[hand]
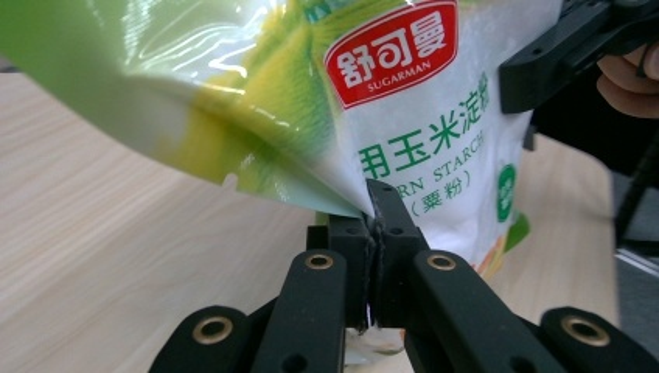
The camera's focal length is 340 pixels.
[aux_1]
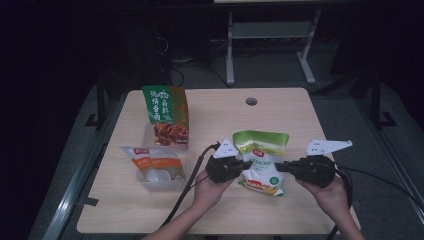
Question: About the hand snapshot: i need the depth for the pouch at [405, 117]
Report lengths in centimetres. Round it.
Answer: 10 cm, roughly.

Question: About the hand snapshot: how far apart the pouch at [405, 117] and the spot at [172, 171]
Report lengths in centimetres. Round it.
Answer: Just about 19 cm.

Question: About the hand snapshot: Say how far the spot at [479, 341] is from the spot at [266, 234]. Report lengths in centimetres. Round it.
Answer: I get 18 cm.

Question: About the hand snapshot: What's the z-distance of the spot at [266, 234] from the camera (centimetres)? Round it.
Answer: Close to 22 cm.

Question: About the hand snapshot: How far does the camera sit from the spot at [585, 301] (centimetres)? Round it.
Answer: Somewhere near 22 cm.

